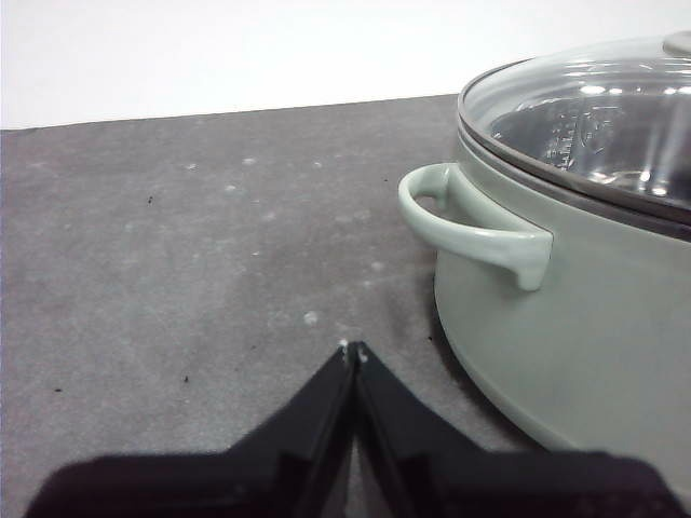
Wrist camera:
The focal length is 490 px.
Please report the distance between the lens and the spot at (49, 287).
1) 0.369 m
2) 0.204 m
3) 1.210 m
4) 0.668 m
1) 0.369 m
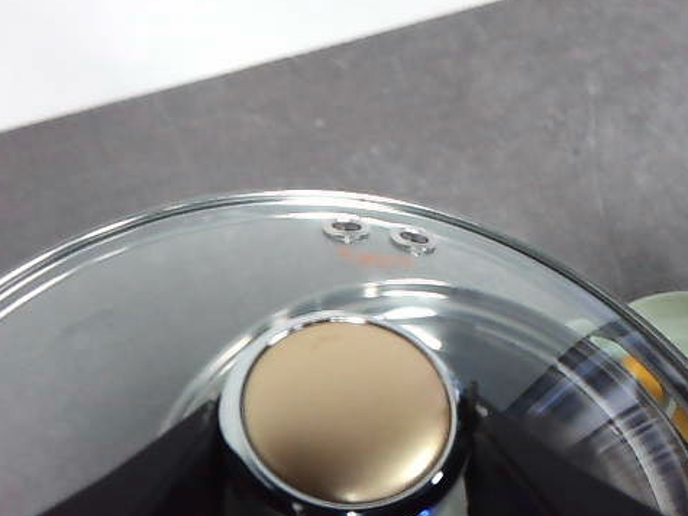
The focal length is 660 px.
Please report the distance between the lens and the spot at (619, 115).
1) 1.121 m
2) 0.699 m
2) 0.699 m
